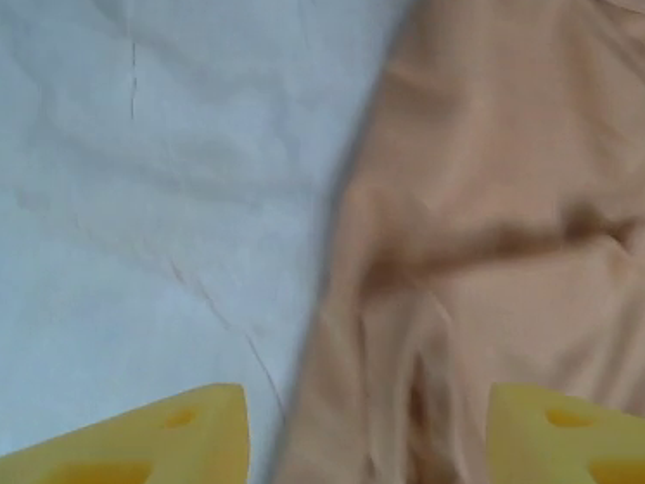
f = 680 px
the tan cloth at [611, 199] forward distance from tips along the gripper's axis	9.9 cm.
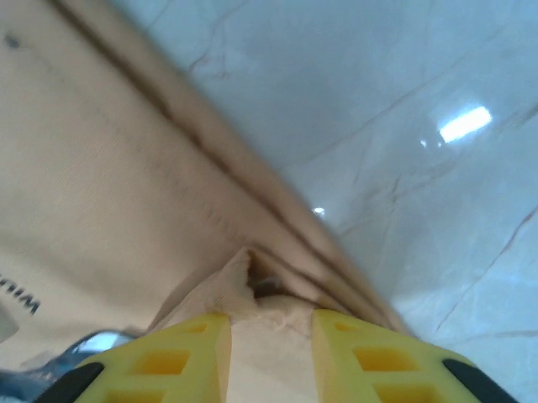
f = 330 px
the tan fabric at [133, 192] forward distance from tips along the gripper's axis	0.9 cm.
